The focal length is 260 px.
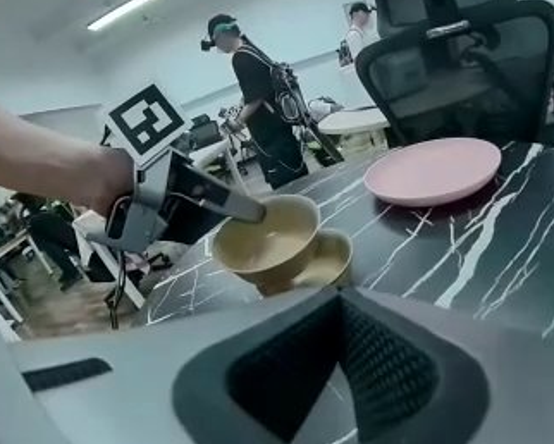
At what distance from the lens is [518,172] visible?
299mm

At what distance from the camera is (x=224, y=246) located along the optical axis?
295 mm

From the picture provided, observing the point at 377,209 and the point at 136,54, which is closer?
the point at 377,209

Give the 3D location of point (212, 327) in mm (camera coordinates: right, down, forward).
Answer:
(-21, 34, 85)

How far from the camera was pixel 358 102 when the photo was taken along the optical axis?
1.237 m

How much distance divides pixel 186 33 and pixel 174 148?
4.898 m

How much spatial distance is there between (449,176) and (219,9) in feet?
15.777

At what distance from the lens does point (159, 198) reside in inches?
9.38

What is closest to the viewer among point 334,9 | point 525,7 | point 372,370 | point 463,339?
point 463,339

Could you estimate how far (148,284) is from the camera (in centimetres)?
220.4

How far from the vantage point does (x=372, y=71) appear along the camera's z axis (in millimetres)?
558

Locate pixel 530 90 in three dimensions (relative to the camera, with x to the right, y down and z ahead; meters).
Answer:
(0.587, -0.286, 0.370)

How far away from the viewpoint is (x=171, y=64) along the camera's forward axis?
13.219 ft

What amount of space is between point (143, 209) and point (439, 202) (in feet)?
1.182

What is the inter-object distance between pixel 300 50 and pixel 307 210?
4.521 meters

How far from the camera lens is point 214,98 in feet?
14.184

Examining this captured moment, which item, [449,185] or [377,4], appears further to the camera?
[377,4]

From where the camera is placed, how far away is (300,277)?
336 mm

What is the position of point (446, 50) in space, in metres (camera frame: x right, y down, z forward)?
(0.363, -0.369, 0.406)

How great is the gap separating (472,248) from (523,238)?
0.203ft

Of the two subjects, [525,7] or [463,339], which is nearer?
[463,339]

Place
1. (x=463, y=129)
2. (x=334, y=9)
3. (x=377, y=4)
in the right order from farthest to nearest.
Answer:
(x=334, y=9)
(x=463, y=129)
(x=377, y=4)
